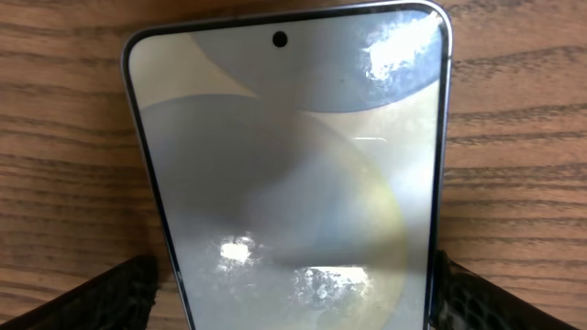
The left/right gap between the gripper fingers and the phone at pixel (285, 157) measures 0.001 m to the left.
The distance from the camera to the phone at pixel (285, 157) is 0.077 m.
The vertical component of the phone at pixel (285, 157)'s offset from the gripper axis, in the wrist image, is 0.040 m up.
